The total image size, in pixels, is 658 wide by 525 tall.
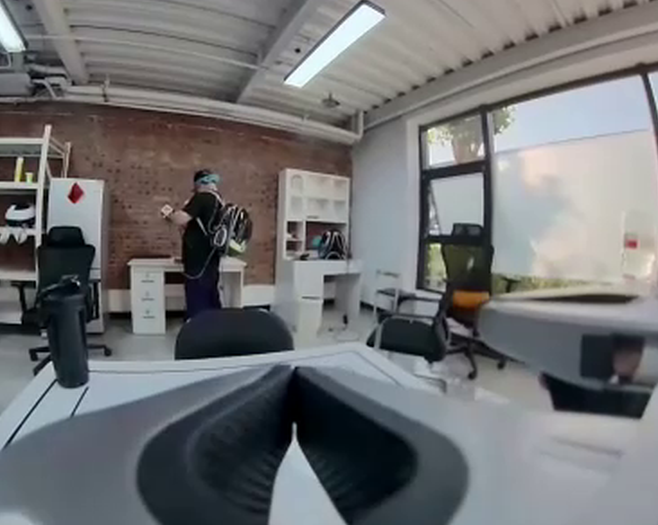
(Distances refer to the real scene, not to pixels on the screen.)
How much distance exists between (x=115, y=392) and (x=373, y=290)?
344.2cm

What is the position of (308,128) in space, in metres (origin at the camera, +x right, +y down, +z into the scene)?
(-0.241, -1.759, 3.291)

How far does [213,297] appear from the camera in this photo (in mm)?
2128

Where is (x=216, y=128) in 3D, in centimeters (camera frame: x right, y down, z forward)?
(-138.1, -167.3, 293.8)

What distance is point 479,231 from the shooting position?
2504 millimetres

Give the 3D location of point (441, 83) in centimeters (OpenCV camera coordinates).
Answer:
(133.0, -196.9, 261.4)

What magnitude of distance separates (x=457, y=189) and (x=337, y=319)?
2.16 metres

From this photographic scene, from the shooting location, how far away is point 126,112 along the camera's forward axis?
90.67 inches

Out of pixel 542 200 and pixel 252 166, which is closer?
pixel 542 200

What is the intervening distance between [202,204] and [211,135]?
5.050 ft

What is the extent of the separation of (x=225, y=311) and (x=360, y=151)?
11.777 ft

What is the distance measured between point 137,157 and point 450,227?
3.80 meters

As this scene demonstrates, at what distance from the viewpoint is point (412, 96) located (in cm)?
295.0

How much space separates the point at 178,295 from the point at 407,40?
11.831ft

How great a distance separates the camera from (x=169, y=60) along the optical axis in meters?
2.06

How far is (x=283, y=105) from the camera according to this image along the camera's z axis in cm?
333.8

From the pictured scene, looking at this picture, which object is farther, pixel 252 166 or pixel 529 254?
pixel 252 166

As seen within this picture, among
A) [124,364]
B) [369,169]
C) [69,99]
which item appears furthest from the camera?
[369,169]

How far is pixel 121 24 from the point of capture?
4.503 ft

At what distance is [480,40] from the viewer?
6.245 feet

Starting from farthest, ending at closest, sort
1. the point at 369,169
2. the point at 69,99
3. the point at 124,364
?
the point at 369,169
the point at 69,99
the point at 124,364

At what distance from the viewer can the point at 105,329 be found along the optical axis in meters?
2.18

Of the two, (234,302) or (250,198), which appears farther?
(250,198)
